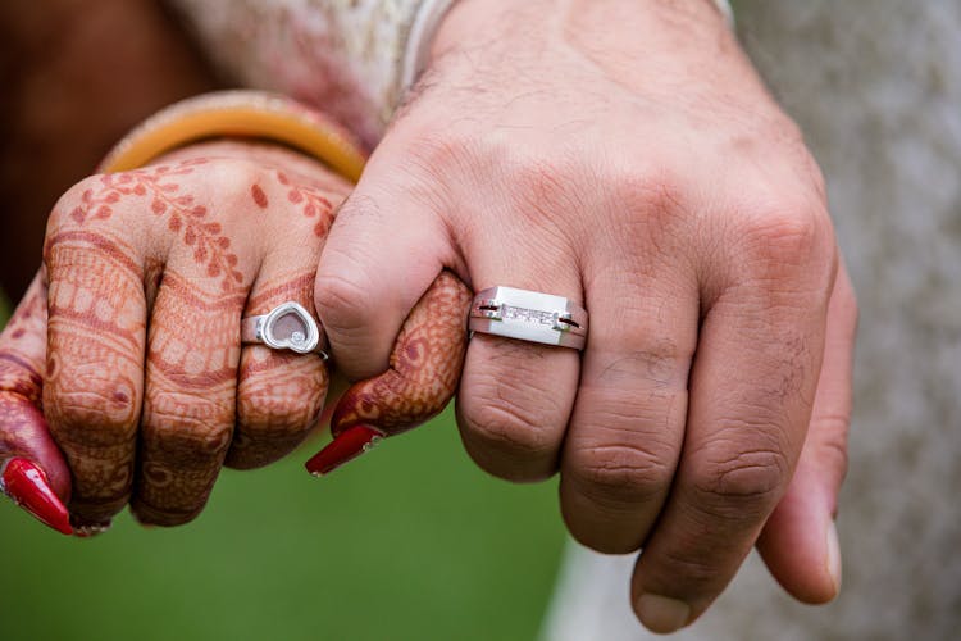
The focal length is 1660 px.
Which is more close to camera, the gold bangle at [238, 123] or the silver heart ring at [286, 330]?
silver heart ring
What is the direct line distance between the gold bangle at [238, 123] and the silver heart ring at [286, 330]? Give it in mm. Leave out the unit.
79
